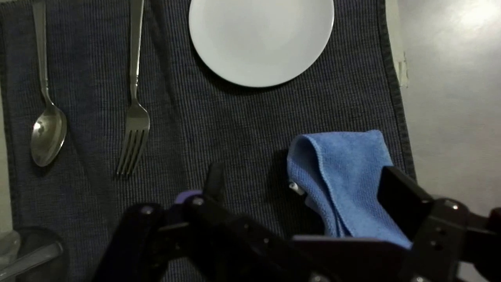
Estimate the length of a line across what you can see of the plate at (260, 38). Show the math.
True size ≈ 13.1 cm
Edges: (193, 43), (326, 43)
Apparent size = 326 − 193 = 133 px
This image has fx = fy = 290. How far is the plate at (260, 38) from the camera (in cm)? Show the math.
Depth = focal length × true size / apparent size = 290 × 13.1 / 133 = 28.6 cm
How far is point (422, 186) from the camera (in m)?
0.275
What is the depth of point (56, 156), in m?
0.306
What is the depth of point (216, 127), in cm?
29.3
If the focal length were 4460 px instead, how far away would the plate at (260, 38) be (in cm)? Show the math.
Depth = focal length × true size / apparent size = 4460 × 13.1 / 133 = 439.3 cm
